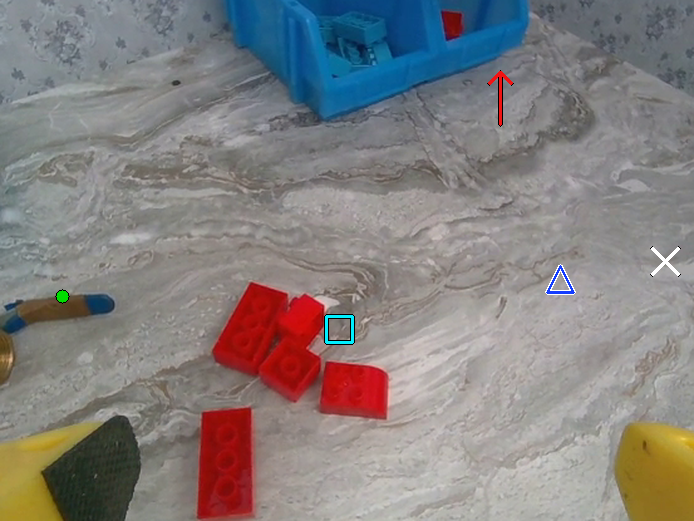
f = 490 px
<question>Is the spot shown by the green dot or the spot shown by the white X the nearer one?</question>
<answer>The spot shown by the green dot.</answer>
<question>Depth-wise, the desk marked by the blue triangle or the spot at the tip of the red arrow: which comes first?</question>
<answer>The desk marked by the blue triangle.</answer>
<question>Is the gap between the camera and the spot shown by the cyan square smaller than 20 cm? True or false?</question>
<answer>False.</answer>
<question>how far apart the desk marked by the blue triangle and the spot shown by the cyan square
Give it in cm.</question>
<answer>20.4 cm.</answer>
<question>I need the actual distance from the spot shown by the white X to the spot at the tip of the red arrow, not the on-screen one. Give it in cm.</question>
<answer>32.4 cm.</answer>
